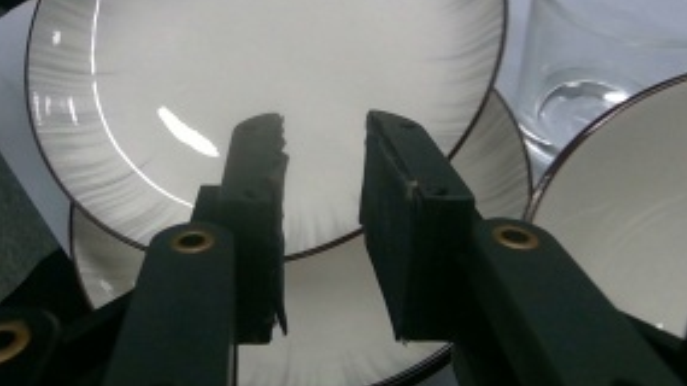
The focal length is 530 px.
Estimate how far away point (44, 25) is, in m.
0.224
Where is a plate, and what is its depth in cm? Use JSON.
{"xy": [316, 18], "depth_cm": 21.5}
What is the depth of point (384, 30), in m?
0.203
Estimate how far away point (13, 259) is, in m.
1.013
